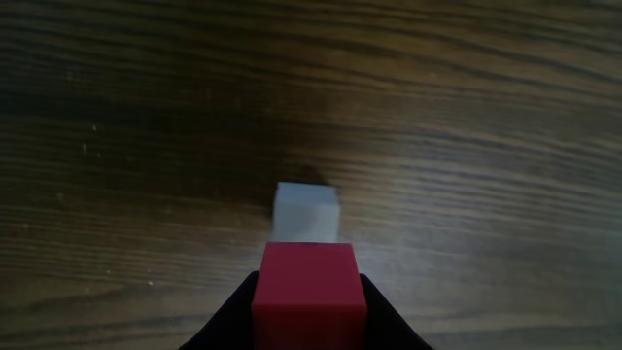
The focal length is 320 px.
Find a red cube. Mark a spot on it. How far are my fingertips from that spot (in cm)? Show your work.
Where the fingertips would meet: at (304, 292), depth ≈ 9.6 cm
Red cube: at (309, 306), depth ≈ 6.9 cm
Ahead = object depth − fingertip depth = 6.9 − 9.6 = -2.7 cm
Right of the fingertips ≈ 0.1 cm
Down from the fingertips ≈ -0.7 cm
Total distance = √(ahead² + right² + down²) = √((-2.7)² + 0.1² + (-0.7)²) = 2.8 cm
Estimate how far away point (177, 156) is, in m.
0.14
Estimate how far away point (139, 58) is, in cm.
13.4
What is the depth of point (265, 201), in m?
0.15
